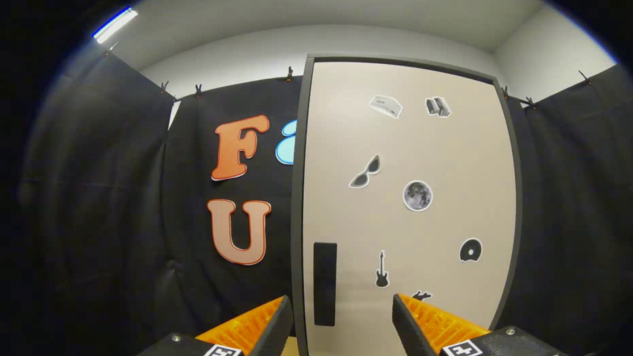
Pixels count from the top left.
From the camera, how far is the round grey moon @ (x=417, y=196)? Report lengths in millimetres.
Approximately 289mm.
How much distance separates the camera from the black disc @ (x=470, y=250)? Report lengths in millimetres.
258mm.
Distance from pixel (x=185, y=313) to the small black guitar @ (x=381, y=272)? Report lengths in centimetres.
Roughly 98.2cm.
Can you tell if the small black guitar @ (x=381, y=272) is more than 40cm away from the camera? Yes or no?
No
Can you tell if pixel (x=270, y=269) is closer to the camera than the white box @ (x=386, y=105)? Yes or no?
No
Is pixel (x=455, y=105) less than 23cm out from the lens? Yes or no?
No
